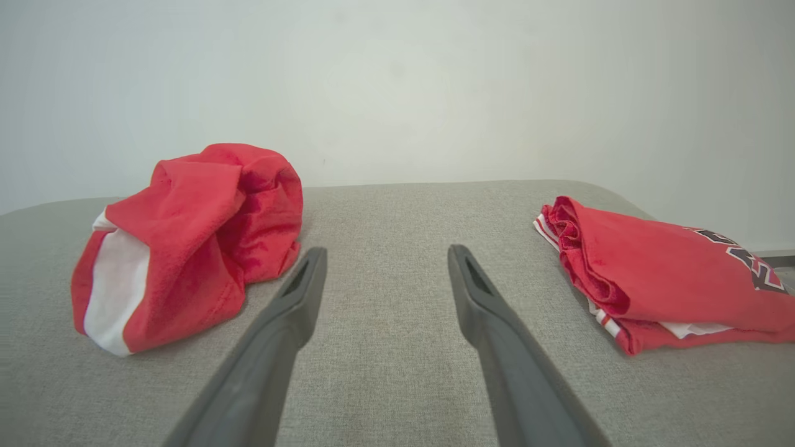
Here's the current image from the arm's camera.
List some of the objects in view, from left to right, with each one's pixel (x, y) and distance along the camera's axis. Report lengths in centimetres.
1. red cloth: [172, 259]; 19.6 cm
2. red cloth: [652, 284]; 22.0 cm

